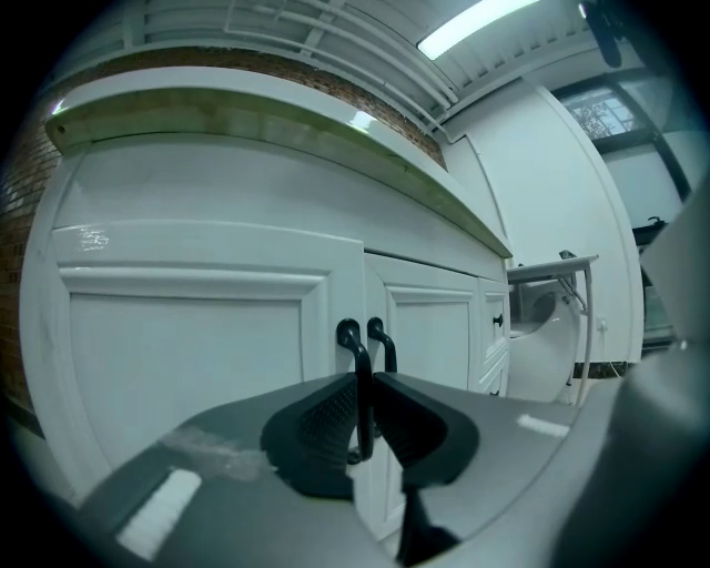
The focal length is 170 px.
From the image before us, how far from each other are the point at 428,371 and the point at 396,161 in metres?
0.252

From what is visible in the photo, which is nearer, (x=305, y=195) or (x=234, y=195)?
(x=234, y=195)

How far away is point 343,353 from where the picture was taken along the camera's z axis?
0.410 ft

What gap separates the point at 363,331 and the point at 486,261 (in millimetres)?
421

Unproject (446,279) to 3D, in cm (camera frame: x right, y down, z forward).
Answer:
(12.9, -0.9, 22.5)

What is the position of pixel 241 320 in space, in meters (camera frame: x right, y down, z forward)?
(-0.084, 0.025, 0.105)

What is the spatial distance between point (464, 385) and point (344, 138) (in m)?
0.397

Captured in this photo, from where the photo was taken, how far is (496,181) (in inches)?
41.97

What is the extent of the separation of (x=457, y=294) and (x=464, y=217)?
146 millimetres

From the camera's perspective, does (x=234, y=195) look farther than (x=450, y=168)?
No

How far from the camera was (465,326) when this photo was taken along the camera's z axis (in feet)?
0.839

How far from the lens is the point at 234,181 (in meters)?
0.095

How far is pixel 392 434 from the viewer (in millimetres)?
74

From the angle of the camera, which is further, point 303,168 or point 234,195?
point 303,168

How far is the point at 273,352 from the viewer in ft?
0.363

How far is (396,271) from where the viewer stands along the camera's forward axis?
167 mm

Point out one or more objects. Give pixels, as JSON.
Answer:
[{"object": "door handle", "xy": [356, 343]}]

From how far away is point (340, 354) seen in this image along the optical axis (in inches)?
4.89
